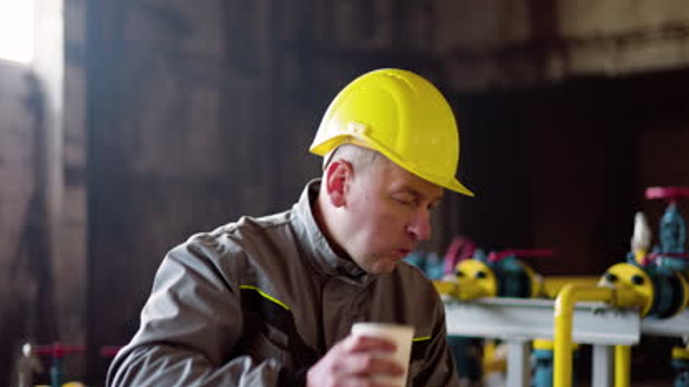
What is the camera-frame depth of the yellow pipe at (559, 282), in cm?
442.4
